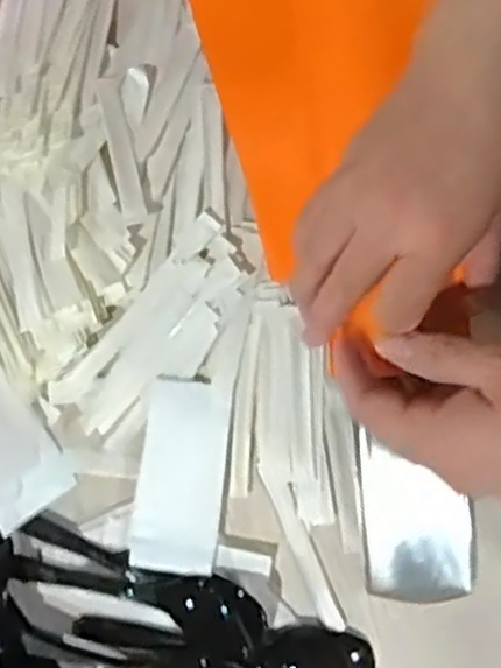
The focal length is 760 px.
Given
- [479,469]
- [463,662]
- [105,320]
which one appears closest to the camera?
[479,469]

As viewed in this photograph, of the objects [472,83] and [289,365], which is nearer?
[472,83]

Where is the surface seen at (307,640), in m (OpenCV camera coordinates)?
(0.030, 0.153, 0.411)

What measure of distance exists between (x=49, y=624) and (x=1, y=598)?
2.9 centimetres

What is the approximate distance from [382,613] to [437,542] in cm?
4.5

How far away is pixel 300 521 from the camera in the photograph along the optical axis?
415 mm

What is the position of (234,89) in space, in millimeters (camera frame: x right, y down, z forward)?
(-9, -141, 426)

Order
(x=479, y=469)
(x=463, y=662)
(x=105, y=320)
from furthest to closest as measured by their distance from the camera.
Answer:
(x=105, y=320) > (x=463, y=662) > (x=479, y=469)

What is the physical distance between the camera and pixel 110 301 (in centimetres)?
43.7

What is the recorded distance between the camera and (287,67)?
428mm

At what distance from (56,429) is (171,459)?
0.230ft

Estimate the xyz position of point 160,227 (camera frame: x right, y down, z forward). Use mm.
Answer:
(-50, -61, 428)

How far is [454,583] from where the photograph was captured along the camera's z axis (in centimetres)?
39.8

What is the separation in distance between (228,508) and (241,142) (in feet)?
0.659

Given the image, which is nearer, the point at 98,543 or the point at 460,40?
the point at 460,40

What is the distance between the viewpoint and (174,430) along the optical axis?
42.7 centimetres

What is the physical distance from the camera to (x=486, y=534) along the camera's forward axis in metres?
0.392

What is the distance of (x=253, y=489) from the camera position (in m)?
0.420

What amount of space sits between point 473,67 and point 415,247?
0.277 feet

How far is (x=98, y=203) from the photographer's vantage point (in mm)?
420

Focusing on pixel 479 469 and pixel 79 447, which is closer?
pixel 479 469

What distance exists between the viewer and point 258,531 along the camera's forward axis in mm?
419

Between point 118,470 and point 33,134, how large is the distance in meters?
0.193
